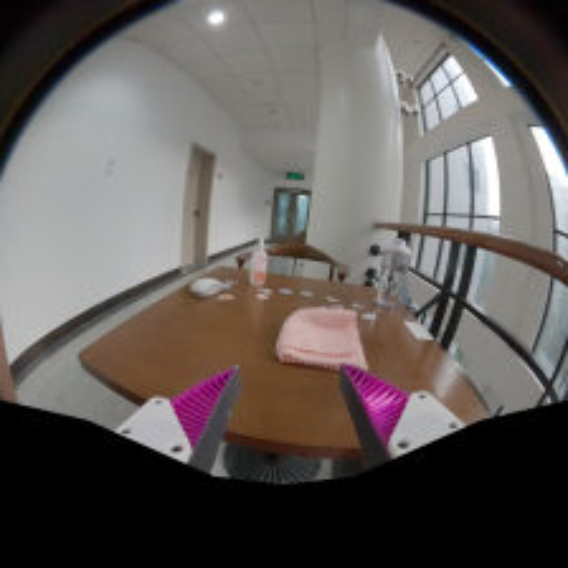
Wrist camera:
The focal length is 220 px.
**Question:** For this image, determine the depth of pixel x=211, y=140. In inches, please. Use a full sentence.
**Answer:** Looking through the camera, pixel x=211, y=140 is about 130.5 inches away.

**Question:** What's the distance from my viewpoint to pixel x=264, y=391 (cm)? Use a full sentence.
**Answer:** Along the camera's viewing axis, pixel x=264, y=391 is 27.0 centimeters out.

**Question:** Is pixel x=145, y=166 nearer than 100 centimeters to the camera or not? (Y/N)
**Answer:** N

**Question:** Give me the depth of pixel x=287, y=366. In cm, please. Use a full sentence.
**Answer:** Measured from the camera, pixel x=287, y=366 is 32.9 centimeters away.

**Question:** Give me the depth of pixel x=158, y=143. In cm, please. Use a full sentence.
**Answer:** Looking through the camera, pixel x=158, y=143 is about 203.0 centimeters away.

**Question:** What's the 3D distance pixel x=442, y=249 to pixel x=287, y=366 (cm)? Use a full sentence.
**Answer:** Measured in 3D, the distance from pixel x=442, y=249 to pixel x=287, y=366 is 572.8 centimeters.

